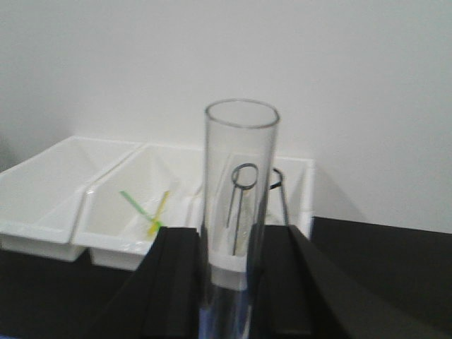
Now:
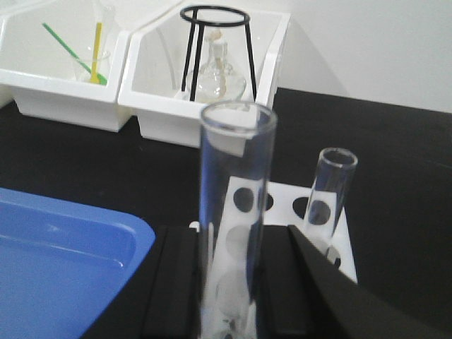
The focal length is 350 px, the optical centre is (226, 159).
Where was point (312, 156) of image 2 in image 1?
hidden
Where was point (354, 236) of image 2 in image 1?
out of view
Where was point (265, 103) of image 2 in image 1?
hidden
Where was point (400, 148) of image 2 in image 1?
[423, 278]
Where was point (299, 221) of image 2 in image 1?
out of view
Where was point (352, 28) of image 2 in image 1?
[365, 170]
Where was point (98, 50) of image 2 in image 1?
[162, 208]
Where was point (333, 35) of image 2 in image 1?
[349, 175]
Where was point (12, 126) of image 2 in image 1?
[93, 277]
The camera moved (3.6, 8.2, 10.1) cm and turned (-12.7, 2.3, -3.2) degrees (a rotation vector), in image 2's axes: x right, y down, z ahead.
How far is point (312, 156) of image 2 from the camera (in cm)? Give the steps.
In image 1: hidden, so can't triangulate
Estimated depth ≈ 41.1 cm
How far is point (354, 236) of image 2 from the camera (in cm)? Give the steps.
In image 1: out of view, so can't triangulate
Estimated depth ≈ 31.2 cm
